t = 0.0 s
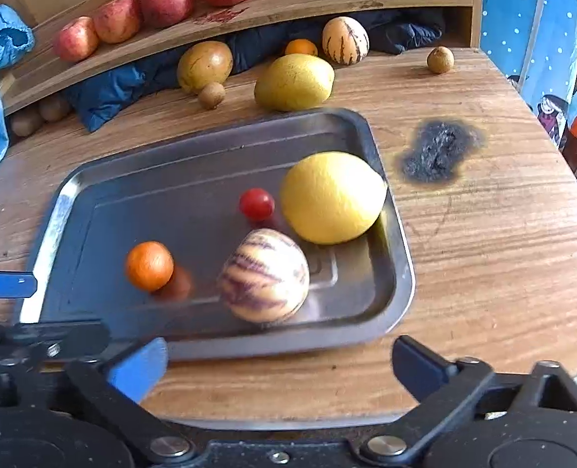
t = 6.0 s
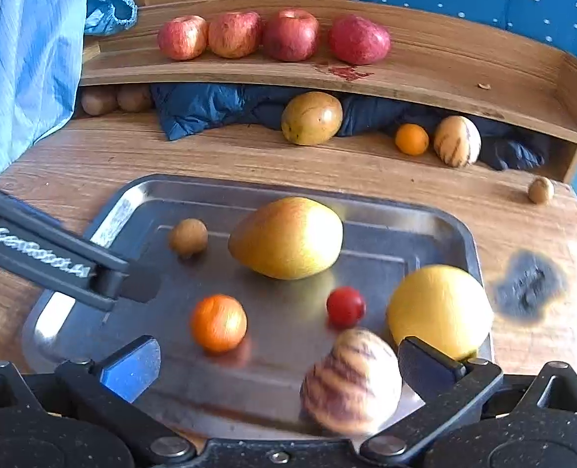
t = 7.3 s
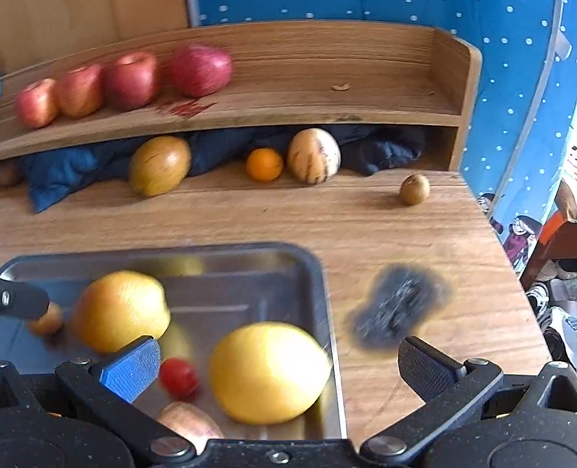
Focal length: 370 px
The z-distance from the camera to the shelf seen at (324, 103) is 13.6 inches.
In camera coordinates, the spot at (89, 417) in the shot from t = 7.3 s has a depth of 2.5 inches.
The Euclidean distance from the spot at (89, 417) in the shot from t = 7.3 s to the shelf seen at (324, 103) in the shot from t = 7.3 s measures 13.3 inches.
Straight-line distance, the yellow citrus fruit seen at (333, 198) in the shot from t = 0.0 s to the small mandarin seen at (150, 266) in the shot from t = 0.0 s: 4.9 inches.
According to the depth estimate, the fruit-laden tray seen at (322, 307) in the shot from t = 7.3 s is 9.5 inches from the camera.
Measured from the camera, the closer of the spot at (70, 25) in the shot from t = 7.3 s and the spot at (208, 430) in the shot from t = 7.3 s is the spot at (208, 430) in the shot from t = 7.3 s.
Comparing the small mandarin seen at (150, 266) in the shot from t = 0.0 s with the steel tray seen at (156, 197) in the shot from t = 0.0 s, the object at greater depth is the steel tray.
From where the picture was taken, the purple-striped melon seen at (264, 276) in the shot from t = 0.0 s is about 7.3 inches away.
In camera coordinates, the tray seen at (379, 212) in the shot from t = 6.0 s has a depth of 11.4 inches.
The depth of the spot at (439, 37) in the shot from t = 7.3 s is 13.9 inches.
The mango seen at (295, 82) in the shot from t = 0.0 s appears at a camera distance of 11.6 inches.
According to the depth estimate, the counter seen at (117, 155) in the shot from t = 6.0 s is 15.0 inches from the camera.
